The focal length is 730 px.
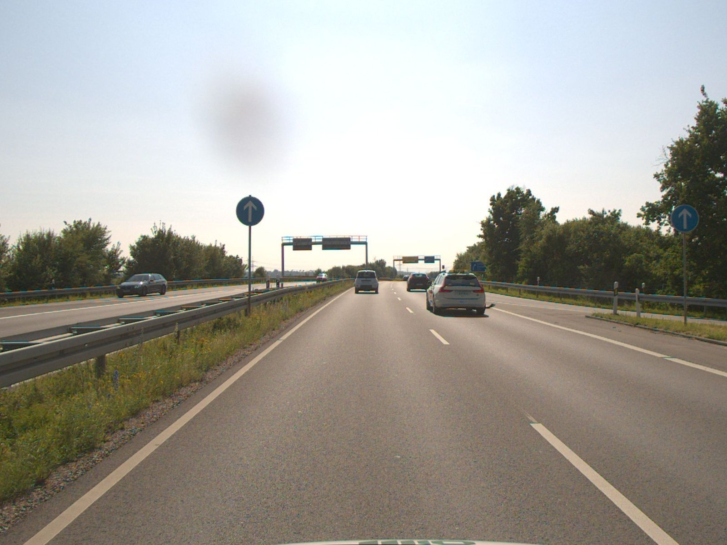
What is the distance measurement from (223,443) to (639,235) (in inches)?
1646

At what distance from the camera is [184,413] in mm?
7690

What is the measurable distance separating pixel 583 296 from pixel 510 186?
92.8 ft

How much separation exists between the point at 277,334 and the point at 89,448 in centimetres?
1121

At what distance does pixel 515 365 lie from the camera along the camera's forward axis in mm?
11838

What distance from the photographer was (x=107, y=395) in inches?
332

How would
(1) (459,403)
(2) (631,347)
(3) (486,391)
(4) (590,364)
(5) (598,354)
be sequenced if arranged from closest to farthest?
(1) (459,403) < (3) (486,391) < (4) (590,364) < (5) (598,354) < (2) (631,347)

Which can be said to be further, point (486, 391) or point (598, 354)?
point (598, 354)

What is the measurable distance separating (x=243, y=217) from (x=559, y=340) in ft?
29.2

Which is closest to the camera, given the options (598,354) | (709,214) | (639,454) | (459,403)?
(639,454)

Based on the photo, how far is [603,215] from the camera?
45046 millimetres

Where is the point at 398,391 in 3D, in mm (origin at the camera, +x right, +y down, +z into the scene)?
(445, 1430, 9260)

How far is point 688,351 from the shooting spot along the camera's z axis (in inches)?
568

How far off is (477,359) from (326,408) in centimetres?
511

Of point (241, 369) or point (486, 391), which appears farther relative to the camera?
point (241, 369)

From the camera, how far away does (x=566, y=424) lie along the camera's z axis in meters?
7.38

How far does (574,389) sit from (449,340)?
672 centimetres

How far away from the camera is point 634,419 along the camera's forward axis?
7649mm

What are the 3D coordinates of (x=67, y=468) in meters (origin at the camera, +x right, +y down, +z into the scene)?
(-2.31, 1.46, 5.79)

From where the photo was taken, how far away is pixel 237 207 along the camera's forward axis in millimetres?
19807

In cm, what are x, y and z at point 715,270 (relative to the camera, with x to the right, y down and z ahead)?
(1630, -7, 3362)

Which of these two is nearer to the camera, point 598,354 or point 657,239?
point 598,354

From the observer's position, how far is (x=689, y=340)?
16812 mm
